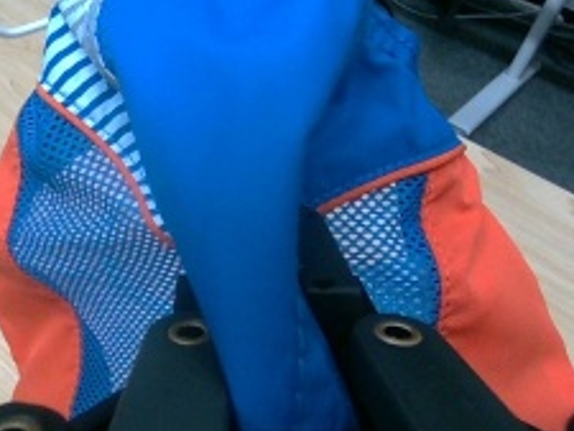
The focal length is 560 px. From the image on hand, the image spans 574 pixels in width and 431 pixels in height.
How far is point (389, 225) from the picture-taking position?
5.10 inches

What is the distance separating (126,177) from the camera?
11.6cm

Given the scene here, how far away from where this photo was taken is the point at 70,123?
0.12m

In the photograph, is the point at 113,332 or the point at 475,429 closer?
the point at 475,429

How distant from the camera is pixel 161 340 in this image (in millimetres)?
74

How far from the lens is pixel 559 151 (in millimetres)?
1565

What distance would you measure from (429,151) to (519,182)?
1.345 ft

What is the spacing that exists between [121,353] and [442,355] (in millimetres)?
73

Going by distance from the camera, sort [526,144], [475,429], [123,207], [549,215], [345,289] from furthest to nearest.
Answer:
[526,144] → [549,215] → [123,207] → [345,289] → [475,429]

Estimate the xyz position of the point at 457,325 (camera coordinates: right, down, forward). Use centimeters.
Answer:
(3.7, 2.4, 12.9)

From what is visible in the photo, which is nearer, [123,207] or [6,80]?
[123,207]

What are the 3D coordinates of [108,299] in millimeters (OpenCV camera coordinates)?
(-40, 19, 119)

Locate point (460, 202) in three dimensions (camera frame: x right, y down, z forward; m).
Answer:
(0.041, -0.003, 0.140)

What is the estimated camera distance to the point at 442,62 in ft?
5.97

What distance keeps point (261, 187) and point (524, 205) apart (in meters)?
0.46

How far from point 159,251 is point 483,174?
1.451ft

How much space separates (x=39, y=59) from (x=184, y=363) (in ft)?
1.78

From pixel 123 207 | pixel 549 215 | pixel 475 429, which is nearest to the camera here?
pixel 475 429

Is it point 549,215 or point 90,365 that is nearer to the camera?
point 90,365

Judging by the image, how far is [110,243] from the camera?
11.8cm

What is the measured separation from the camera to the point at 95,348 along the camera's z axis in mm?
120

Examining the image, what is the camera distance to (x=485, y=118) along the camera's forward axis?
1610 millimetres

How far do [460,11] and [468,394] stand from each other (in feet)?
7.20
